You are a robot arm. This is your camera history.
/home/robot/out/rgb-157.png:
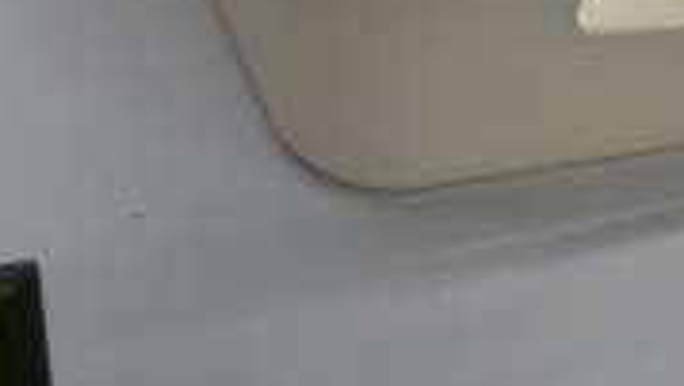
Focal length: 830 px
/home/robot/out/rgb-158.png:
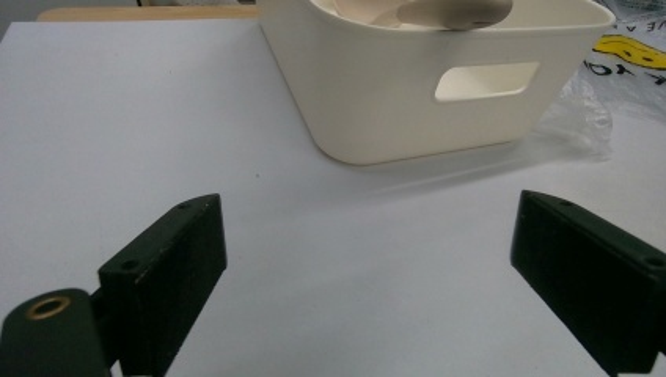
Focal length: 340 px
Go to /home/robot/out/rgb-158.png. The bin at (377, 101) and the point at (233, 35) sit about 0.227 m from each other.
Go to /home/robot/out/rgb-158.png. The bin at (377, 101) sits 0.187 m from the camera.
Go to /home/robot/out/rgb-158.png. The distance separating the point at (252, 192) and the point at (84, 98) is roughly 0.159 m.
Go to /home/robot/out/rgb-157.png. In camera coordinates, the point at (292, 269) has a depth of 0.206 m.
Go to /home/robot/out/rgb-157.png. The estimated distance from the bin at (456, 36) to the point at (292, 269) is 0.068 m.
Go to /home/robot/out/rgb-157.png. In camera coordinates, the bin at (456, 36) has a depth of 0.189 m.
